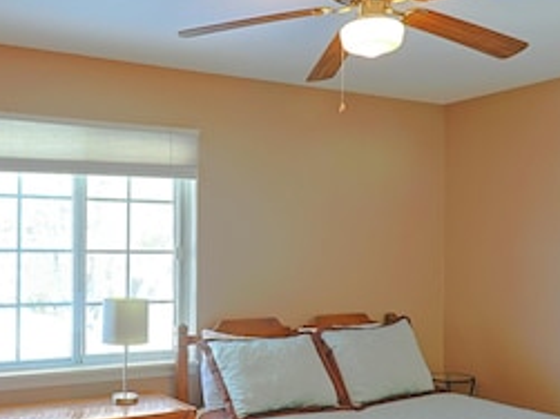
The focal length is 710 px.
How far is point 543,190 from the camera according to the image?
4.30 metres

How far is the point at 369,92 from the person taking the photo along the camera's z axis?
4489mm

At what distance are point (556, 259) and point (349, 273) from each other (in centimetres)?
113

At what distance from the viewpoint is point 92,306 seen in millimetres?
3474

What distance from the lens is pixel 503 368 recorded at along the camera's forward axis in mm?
4474

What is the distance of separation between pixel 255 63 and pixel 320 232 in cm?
113

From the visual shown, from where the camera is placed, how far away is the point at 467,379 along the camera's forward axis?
457 centimetres

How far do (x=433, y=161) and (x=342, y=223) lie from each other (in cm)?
88

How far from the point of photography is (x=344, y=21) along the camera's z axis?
304 centimetres

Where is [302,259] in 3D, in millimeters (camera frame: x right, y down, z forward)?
(111, 297, 4206)

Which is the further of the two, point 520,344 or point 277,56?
point 520,344

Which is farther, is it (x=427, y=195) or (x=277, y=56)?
(x=427, y=195)

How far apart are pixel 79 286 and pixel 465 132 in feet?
8.88

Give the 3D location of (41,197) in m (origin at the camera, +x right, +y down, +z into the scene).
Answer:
(-1.17, -0.06, 3.35)

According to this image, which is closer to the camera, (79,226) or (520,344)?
(79,226)

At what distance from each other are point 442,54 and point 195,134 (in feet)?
4.24

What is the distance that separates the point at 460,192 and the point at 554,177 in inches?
27.2

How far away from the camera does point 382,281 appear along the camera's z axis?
15.0 ft

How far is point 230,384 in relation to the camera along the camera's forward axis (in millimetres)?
3394

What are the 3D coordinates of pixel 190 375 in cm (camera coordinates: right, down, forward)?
(-48, 88, 371)

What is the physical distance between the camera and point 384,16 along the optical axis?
2.21 meters
